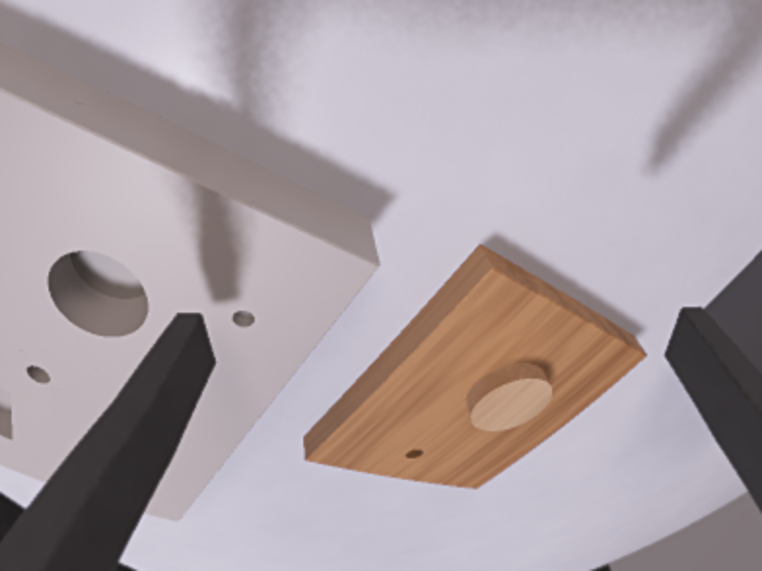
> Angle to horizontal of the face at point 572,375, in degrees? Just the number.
0
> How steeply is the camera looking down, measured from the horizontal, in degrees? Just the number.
49
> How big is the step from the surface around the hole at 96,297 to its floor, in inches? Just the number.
0.7
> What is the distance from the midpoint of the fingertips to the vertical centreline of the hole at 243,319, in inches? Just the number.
2.0
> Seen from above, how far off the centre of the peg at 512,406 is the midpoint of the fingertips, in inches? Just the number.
3.2
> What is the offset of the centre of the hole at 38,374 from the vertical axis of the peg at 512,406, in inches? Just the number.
6.7
